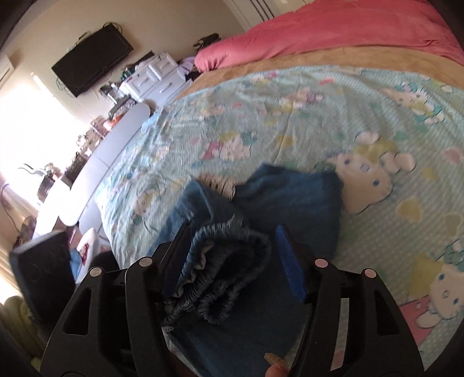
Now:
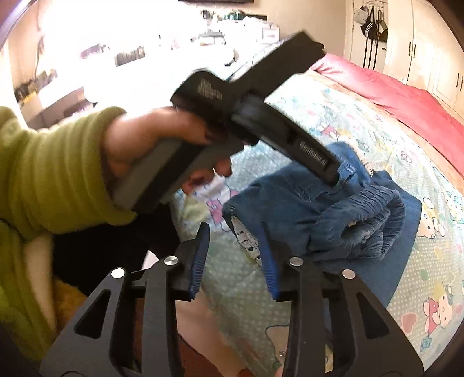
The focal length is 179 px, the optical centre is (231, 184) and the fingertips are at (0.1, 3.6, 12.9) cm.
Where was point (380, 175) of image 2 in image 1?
[249, 183]
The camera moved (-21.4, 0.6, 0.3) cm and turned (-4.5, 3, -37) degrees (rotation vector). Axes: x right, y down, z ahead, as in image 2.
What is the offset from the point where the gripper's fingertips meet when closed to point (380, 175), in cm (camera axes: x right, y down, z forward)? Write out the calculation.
Match in image 1: (249, 183)
Lens distortion: too large to triangulate
Depth ≈ 20.1 cm
Right of the camera ≈ 22.6 cm
Down from the camera ≈ -1.4 cm
Offset = (right, down, depth) − fingertips = (22.6, -1.4, 20.1) − (0.1, 3.6, 12.9) = (22.5, -5.0, 7.2) cm
Between the fingers? no
